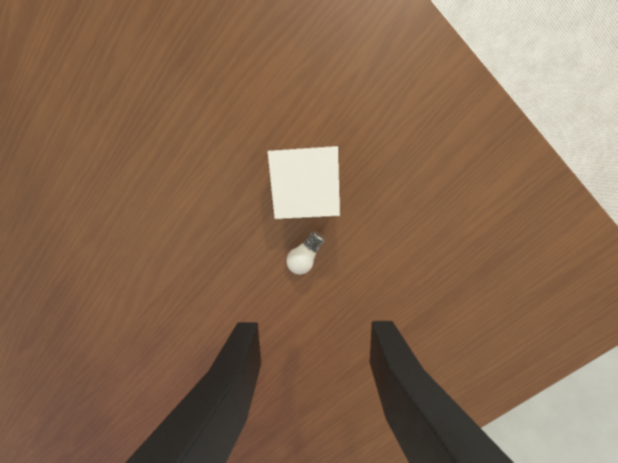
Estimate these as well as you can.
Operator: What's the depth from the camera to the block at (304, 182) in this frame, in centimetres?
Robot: 16.5 centimetres
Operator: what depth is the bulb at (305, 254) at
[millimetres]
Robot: 207 millimetres
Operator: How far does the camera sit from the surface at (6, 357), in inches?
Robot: 11.1 inches
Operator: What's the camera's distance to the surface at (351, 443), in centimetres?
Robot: 29.5 centimetres
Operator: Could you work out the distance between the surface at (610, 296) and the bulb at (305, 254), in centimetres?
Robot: 27.7 centimetres
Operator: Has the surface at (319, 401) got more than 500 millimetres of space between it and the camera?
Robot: No
